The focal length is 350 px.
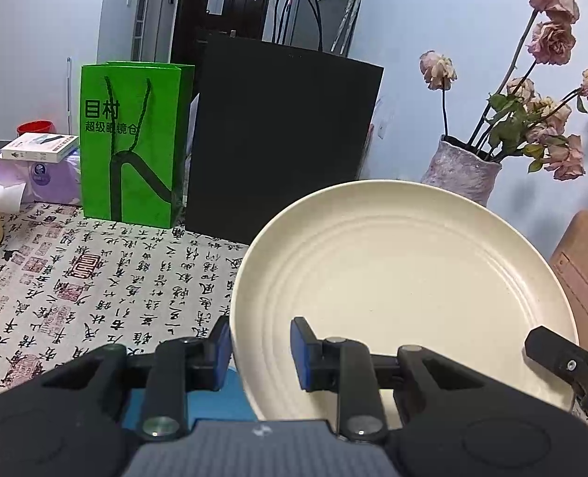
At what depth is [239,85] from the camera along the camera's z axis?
0.48 meters

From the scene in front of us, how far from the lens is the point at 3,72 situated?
6.595 ft

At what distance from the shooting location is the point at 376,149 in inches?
79.64

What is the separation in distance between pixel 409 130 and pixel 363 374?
1.74 m

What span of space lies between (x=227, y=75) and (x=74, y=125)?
2.75 meters

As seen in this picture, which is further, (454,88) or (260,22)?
(260,22)

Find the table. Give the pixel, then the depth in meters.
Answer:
(32, 293), 0.385 meters

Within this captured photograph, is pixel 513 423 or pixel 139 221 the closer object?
pixel 513 423

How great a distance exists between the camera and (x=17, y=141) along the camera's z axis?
50.5 cm

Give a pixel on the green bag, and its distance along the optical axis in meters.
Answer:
[135, 143], 0.487 meters

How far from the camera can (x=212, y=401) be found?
0.992ft

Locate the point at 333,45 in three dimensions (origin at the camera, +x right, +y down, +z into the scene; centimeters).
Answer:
(38.6, -172.3, 277.0)

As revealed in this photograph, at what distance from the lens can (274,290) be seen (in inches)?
7.14

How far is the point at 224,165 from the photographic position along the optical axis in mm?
535

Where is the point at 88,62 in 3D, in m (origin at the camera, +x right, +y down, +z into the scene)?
(-1.619, -1.437, 2.182)

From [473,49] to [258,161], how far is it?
1112mm

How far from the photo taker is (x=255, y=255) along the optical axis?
0.591 ft

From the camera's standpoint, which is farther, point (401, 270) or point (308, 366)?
point (401, 270)

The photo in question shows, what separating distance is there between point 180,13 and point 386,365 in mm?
5199
